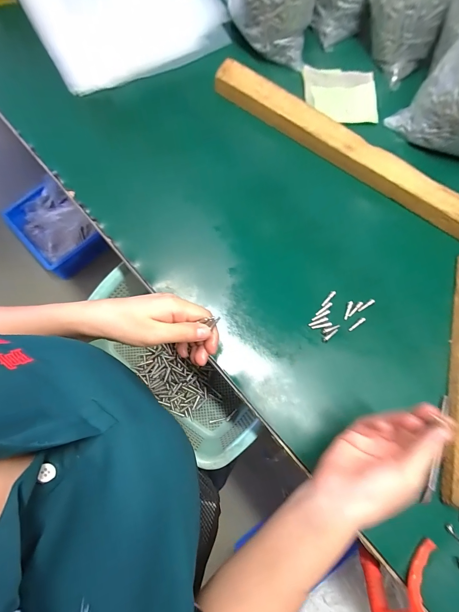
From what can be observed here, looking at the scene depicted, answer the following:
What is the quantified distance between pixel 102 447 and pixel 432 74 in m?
0.561

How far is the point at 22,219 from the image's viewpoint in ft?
3.546

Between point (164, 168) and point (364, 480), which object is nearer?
point (364, 480)

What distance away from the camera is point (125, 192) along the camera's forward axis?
2.166 feet

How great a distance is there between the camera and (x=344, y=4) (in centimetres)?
48.3

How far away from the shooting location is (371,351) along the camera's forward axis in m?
0.360

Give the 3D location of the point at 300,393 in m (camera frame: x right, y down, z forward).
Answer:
(0.084, 0.109, 0.339)

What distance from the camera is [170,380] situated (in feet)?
1.505

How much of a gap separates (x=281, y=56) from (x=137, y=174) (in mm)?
313

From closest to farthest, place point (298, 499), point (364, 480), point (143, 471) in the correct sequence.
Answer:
1. point (143, 471)
2. point (364, 480)
3. point (298, 499)

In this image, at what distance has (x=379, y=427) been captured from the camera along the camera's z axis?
24.9 cm

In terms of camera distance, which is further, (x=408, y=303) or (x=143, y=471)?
(x=408, y=303)

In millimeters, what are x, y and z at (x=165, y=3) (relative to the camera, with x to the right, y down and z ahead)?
(-116, -521, 602)

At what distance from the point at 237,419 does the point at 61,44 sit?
0.756 metres

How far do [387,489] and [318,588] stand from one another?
53.1 cm

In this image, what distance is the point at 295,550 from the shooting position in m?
0.223

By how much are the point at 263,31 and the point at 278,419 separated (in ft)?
1.733

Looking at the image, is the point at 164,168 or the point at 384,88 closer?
the point at 384,88

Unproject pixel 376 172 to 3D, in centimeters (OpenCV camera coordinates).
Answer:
(19.6, -16.9, 42.3)

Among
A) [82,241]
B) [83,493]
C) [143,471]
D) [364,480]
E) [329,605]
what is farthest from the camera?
[82,241]

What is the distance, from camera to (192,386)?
0.460 metres

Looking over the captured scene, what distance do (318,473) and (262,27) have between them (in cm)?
57.4

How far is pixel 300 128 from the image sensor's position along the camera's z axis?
1.436 ft
